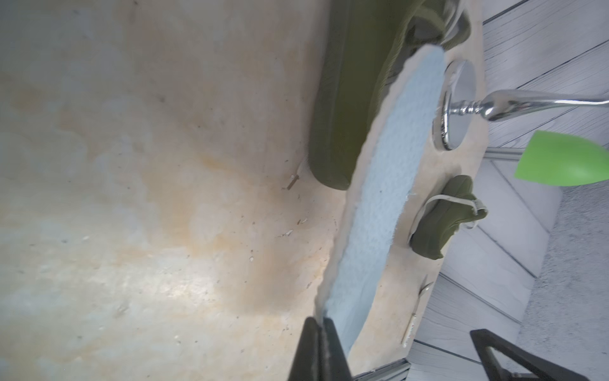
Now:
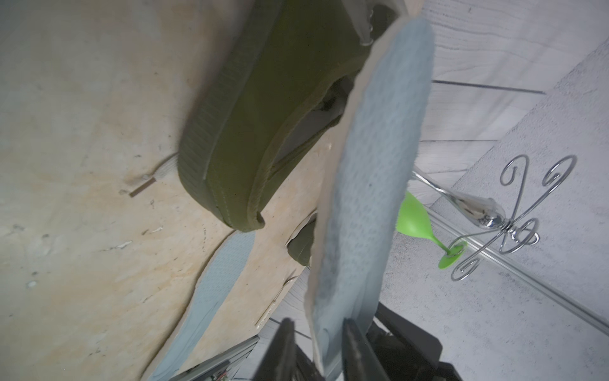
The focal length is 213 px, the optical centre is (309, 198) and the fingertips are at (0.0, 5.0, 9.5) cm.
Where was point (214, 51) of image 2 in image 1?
[313, 70]
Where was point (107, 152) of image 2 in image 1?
[272, 160]
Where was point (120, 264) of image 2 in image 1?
[289, 249]
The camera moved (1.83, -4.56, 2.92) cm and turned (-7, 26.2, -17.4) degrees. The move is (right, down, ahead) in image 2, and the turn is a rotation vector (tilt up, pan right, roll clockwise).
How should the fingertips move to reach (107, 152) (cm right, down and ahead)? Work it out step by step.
Match in image 1: (272, 160)
Lens distortion: small
With the camera's turn undone = (272, 160) rotated by (7, -26.2, 17.4) degrees = (175, 93)
Disparity in x = 175 - 107 = 68 px
Pixels from centre = 175 - 309 = -134 px
Depth = (focal length * move right - pixels from centre * move ahead) / disparity = (213 * 1.83 - (-134) * 2.92) / 68 = (389.79 - (-391.28)) / 68 = 781.07 / 68 = 11.5 cm
Right of the camera = (x - centre x) * depth / focal length = (107 - 309) * 11.5 / 213 = -10.9 cm
Down from the camera = (y - centre y) * depth / focal length = (152 - 198) * 11.5 / 213 = -2.5 cm
From the fingertips = (right, down, depth) - fingertips = (-10.9, -2.5, 11.5) - (0.0, 5.0, 9.5) = (-10.9, -7.5, 2.0) cm
Is that point where the fingertips would close? no
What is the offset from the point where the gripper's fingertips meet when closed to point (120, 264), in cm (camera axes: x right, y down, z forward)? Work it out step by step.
Match in image 1: (289, 249)
Lens distortion: small
With the camera's turn undone = (289, 249) rotated by (7, -26.2, 17.4) degrees = (168, 203)
Disparity in y = 203 - 264 = -61 px
Pixels from centre = 203 - 198 = 5 px
Depth = (focal length * move down - pixels from centre * move ahead) / disparity = (213 * (-4.56) - 5 * 2.92) / (-61) = (-971.28 - 14.6) / (-61) = -985.88 / (-61) = 16.2 cm
Right of the camera: about -14.4 cm
Down from the camera: about 4.7 cm
From the fingertips = (right, down, depth) - fingertips = (-14.4, 4.7, 16.2) - (0.0, 5.0, 9.5) = (-14.4, -0.3, 6.7) cm
Is that point where the fingertips would close? no
